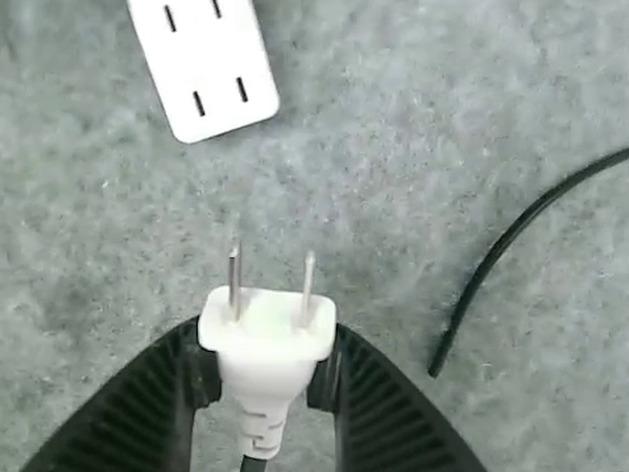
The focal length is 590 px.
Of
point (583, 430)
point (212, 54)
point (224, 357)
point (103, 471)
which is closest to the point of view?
point (103, 471)

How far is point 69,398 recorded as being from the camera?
19.1 cm

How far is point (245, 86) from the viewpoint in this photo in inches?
6.18

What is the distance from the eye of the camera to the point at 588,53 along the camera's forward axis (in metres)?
0.198

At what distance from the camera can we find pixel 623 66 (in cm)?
20.2

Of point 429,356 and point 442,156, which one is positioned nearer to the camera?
point 442,156

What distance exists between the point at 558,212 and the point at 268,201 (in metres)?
0.104

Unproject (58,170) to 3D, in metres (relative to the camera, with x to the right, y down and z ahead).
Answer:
(-0.074, -0.019, 0.171)

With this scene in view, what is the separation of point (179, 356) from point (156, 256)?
0.077 m

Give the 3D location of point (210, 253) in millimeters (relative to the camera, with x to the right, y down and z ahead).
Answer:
(-33, 6, 188)

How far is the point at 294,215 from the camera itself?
191 millimetres

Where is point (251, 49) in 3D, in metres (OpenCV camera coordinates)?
(-0.016, -0.048, 0.155)

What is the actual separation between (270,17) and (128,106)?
0.048 meters

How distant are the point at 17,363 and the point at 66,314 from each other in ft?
0.071

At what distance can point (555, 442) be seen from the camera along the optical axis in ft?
0.795

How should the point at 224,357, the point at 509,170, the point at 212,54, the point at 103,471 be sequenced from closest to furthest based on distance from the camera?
the point at 103,471 < the point at 224,357 < the point at 212,54 < the point at 509,170

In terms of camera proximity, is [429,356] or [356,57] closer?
[356,57]

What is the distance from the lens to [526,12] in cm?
18.9

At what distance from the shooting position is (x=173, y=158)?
17.7cm

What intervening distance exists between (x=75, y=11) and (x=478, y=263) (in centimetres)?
15.0

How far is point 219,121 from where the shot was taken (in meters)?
0.158

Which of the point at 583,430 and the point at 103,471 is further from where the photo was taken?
the point at 583,430

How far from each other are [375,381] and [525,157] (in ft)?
0.406
